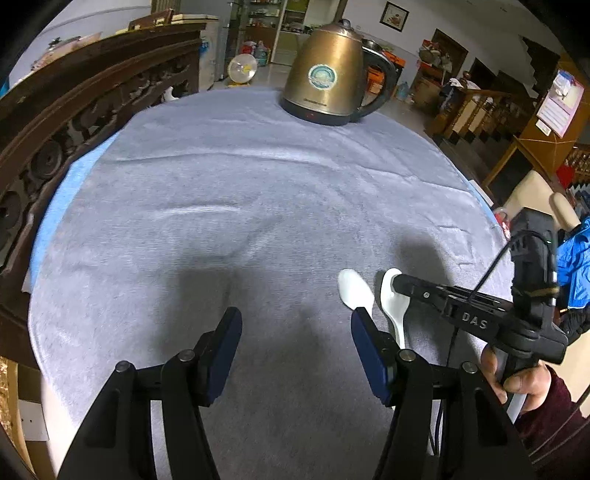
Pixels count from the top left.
What length does the white spoon at x=355, y=292 have (inches)? Answer in a sentence.
The span of the white spoon at x=355, y=292 along its longest direction is 1.9 inches.
Which is closer to where the photo was taken from, the white spoon at x=355, y=292 or the brass-coloured kettle? Answer in a sentence.
Comparing the white spoon at x=355, y=292 and the brass-coloured kettle, the smaller distance from the camera belongs to the white spoon.
